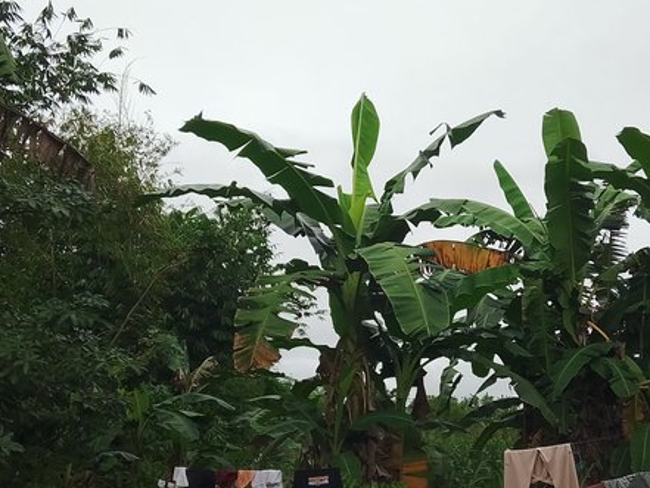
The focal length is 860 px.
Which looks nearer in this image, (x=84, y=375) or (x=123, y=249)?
(x=84, y=375)

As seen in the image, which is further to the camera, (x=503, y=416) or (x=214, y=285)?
(x=214, y=285)

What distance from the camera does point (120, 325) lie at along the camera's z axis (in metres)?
11.7

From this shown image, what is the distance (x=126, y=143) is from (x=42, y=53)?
1806mm

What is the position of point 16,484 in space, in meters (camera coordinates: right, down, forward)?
(-2.86, 2.24, 8.08)

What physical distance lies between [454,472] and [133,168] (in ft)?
20.3

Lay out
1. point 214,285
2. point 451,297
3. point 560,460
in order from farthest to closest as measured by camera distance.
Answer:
point 214,285, point 451,297, point 560,460

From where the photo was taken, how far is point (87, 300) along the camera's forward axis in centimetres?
808

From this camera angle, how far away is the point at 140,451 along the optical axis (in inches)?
444

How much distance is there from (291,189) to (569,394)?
357 cm

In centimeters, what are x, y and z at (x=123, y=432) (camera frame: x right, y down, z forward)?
(-259, 242, 1110)

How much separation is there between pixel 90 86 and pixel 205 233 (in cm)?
332

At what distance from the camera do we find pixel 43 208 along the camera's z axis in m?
7.59

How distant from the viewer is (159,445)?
11454 millimetres

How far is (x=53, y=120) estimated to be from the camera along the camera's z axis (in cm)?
1194

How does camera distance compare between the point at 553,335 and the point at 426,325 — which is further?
the point at 553,335

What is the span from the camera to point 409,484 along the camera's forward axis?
28.7ft

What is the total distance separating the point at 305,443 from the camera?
8.94 meters

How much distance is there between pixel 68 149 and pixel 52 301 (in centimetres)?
188

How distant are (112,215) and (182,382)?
13.2ft

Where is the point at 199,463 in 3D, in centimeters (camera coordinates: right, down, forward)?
(-174, 305, 1192)

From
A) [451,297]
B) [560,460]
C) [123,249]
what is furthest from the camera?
[123,249]

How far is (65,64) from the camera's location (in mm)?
11748
